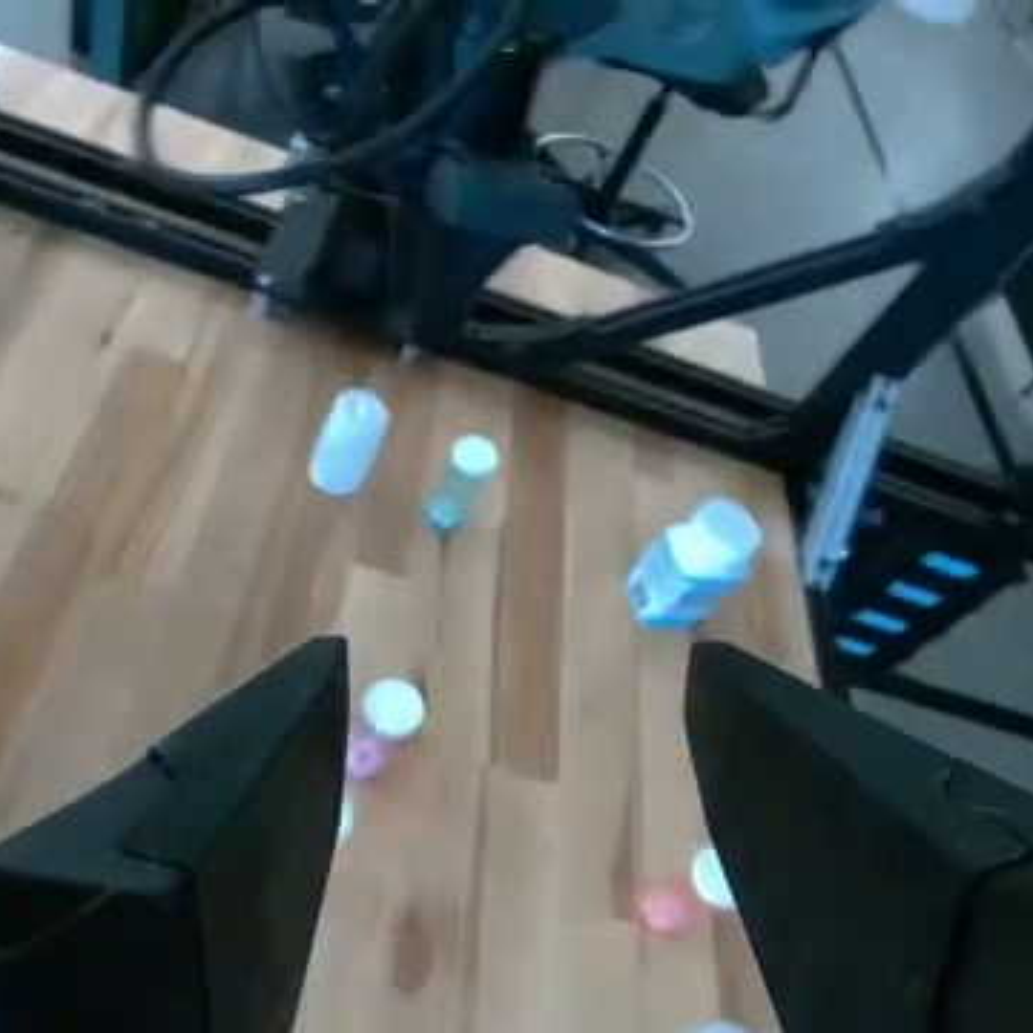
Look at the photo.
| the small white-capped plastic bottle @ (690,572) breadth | 5.1 centimetres |
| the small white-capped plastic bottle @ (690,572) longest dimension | 9.4 centimetres |
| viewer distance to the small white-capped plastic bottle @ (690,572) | 53.9 centimetres |
